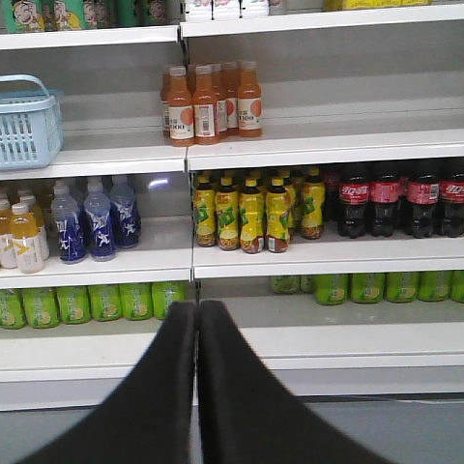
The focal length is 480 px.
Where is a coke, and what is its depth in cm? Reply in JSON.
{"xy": [354, 188], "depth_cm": 130.5}
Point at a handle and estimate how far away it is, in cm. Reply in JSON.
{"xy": [8, 77], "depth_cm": 105.5}
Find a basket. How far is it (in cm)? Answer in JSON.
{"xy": [16, 125], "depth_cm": 108.1}
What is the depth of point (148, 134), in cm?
142.7
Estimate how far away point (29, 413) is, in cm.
138.3
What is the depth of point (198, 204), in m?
1.33
